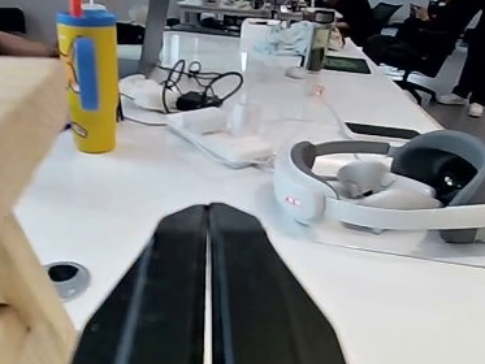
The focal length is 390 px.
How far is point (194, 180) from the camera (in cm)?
58.9
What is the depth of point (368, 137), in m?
0.767
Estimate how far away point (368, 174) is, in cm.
54.5
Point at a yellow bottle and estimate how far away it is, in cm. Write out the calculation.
Position in the image: (89, 34)
Opposite edges: (85, 12), (97, 152)
Apparent size = sqrt((97 - 85)^2 + (152 - 12)^2) = 141 px
True size: about 20.5 cm
Depth = focal length * true size / apparent size = 390 * 20.5 / 141 = 56.7 cm
